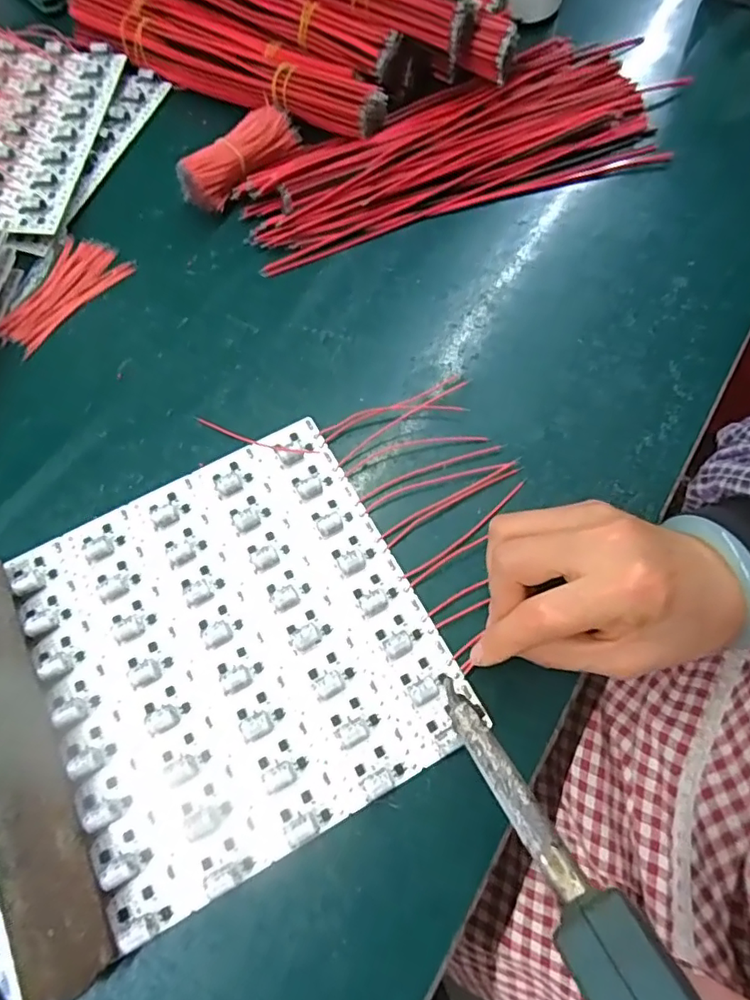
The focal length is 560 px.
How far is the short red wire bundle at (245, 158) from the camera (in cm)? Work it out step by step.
Opposite edges: (184, 196), (292, 124)
Actual size: about 9.7 cm
Size in the image = sqrt((292 - 184)^2 + (196 - 124)^2) = 130 px
Depth = focal length * actual size / size in the image = 560 * 9.7 / 130 = 41.8 cm
